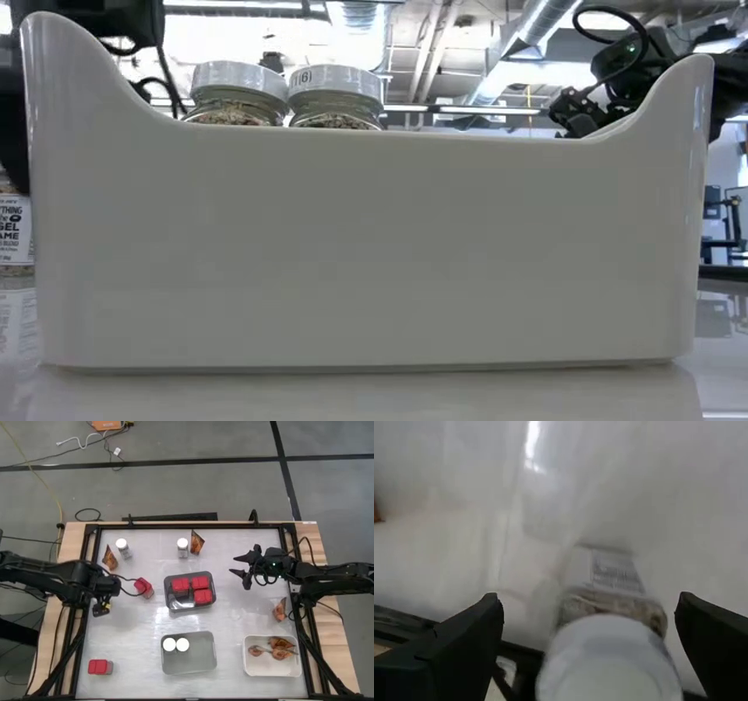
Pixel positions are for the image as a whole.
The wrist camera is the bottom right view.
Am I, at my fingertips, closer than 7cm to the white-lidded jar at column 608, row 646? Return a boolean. true
